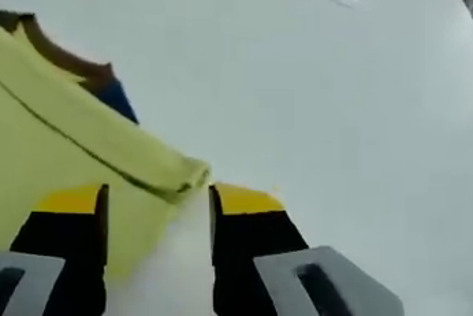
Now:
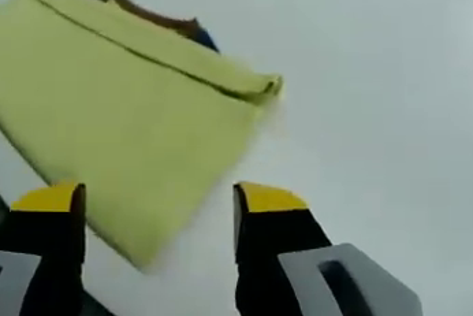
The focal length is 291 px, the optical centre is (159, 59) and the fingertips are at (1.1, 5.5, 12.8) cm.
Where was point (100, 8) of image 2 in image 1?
[2, 41]
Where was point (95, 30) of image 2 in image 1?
out of view
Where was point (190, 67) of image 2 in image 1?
[91, 143]
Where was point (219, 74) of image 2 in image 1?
[126, 158]
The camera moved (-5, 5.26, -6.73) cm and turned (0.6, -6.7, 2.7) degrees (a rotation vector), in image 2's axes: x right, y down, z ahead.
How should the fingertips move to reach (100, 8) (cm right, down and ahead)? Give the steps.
Match in image 1: (2, 41)
Lens distortion: too large to triangulate
Depth: about 33.6 cm
Right of the camera = (x - centre x) * depth / focal length = (100 - 159) * 33.6 / 291 = -6.8 cm
Down from the camera = (y - centre y) * depth / focal length = (8 - 59) * 33.6 / 291 = -5.9 cm
Offset = (right, down, depth) - fingertips = (-6.8, -5.9, 33.6) - (1.1, 5.5, 12.8) = (-7.9, -11.4, 20.8) cm
Would the fingertips close on that exact spot? no
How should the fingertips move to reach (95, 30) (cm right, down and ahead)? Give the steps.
Match in image 1: out of view, so can't triangulate
Depth: about 31.0 cm
Right of the camera: about -7.0 cm
Down from the camera: about -3.1 cm
Offset = (right, down, depth) - fingertips = (-7.0, -3.1, 31.0) - (1.1, 5.5, 12.8) = (-8.1, -8.6, 18.2) cm
Would the fingertips close on that exact spot? no
